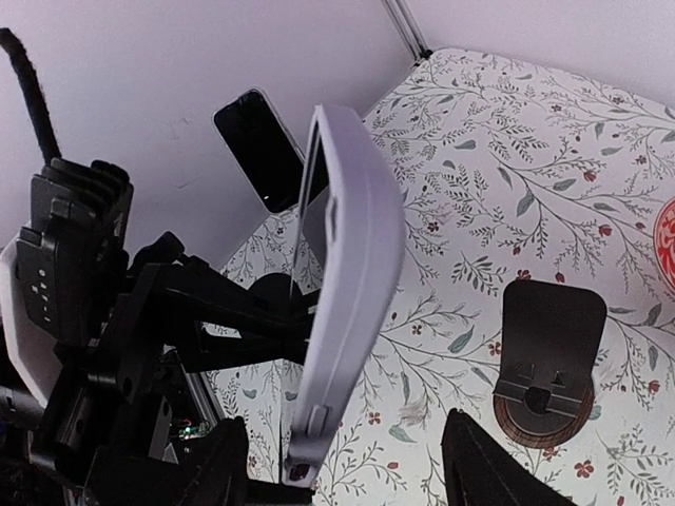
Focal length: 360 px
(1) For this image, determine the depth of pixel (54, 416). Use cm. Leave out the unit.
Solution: 9.2
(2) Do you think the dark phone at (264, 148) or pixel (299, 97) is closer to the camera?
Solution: dark phone at (264, 148)
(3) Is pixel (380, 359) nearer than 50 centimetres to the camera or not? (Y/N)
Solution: Y
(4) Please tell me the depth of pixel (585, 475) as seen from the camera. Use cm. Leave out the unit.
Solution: 21.1
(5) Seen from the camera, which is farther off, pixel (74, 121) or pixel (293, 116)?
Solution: pixel (293, 116)
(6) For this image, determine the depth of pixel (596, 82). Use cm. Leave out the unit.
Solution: 38.4
